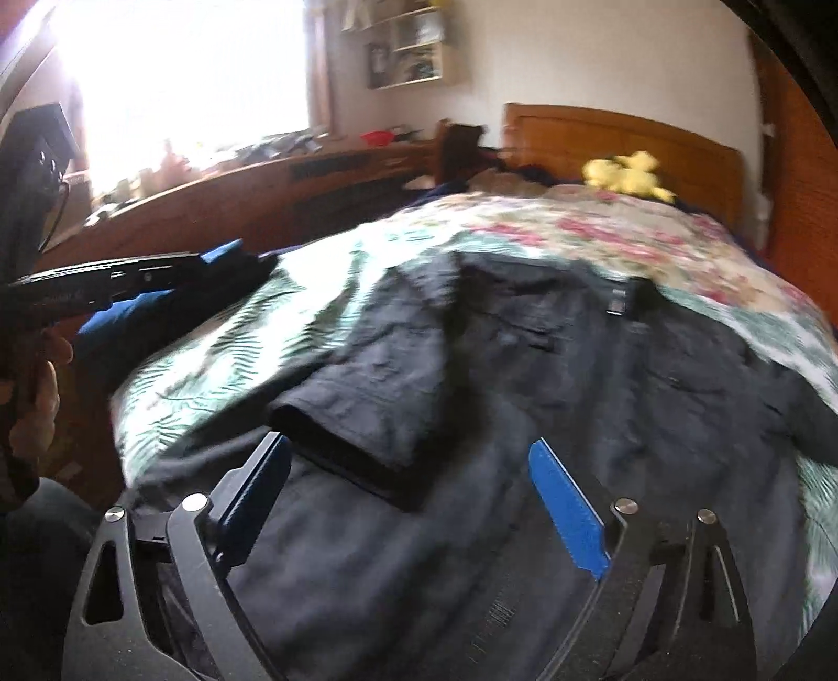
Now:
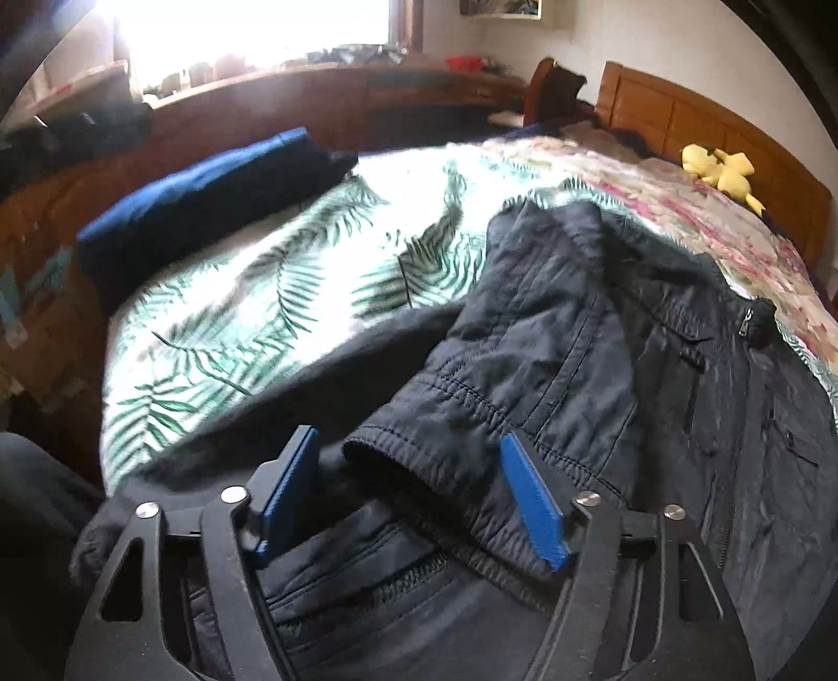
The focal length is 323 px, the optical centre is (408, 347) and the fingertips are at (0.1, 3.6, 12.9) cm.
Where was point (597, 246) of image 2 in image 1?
[451, 285]
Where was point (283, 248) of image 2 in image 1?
[233, 332]
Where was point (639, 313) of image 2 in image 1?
[488, 323]
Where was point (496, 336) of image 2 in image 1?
[352, 359]
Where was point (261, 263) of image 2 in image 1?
[220, 343]
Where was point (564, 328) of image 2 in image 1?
[393, 342]
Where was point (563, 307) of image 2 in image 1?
[394, 331]
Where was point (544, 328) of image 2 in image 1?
[381, 346]
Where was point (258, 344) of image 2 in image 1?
[224, 389]
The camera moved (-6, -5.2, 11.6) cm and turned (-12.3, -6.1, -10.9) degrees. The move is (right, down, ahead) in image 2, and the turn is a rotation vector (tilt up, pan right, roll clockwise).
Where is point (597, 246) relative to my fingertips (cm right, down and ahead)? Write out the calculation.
In image 1: (451, 285)
Lens distortion: too large to triangulate
Depth by eye ≈ 25.8 cm
Right of the camera ≈ 18.0 cm
Down from the camera ≈ -9.5 cm
From the fingertips = (right, down, depth) − fingertips = (18.0, -9.5, 25.8) − (0.1, 3.6, 12.9) = (17.9, -13.1, 12.9) cm
If I closed now, would that point be between the fingertips? no
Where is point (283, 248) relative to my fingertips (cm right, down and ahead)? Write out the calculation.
In image 1: (233, 332)
Lens distortion: large, but it has little effect on this depth
Without the rotation = (233, 332) rotated by (12.3, 6.1, 10.9) degrees = (281, 234)
Disparity in y = 234 − 248 = -14 px
Pixels from centre = 234 − 347 = -113 px
Depth = (focal length × move down − pixels from centre × move ahead) / disparity = (323 × (-5.2) − (-113) × 11.6) / (-14) = (-1679.6 − (-1310.8)) / (-14) = -368.8 / (-14) = 26.3 cm
Right of the camera ≈ -11.2 cm
Down from the camera ≈ -8.8 cm
From the fingertips = (right, down, depth) − fingertips = (-11.2, -8.8, 26.3) − (0.1, 3.6, 12.9) = (-11.3, -12.4, 13.4) cm
If I closed now, would that point be between the fingertips? no
